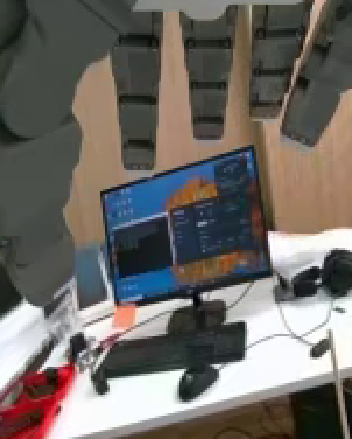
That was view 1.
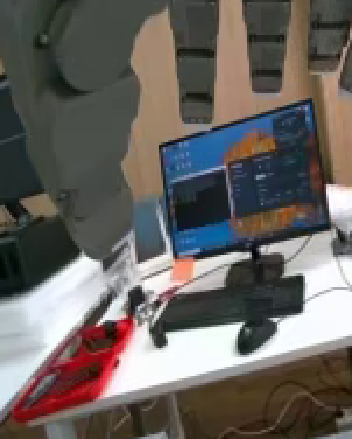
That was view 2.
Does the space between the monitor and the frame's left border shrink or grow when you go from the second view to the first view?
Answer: shrink
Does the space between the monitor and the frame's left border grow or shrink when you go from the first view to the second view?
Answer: grow
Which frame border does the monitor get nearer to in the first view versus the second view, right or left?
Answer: left
